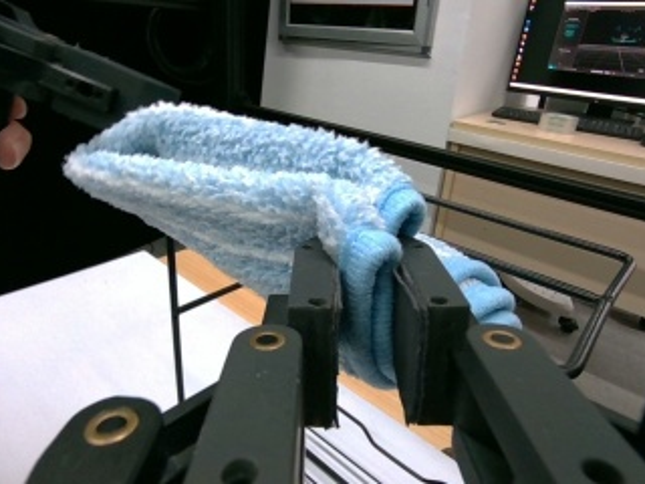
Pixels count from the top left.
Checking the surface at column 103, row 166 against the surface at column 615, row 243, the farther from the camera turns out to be the surface at column 615, row 243.
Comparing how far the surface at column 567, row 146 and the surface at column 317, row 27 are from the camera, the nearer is the surface at column 567, row 146.
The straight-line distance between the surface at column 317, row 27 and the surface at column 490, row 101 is 67 cm.
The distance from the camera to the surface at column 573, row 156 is 115 cm.
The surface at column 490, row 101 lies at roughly 156 cm from the camera.
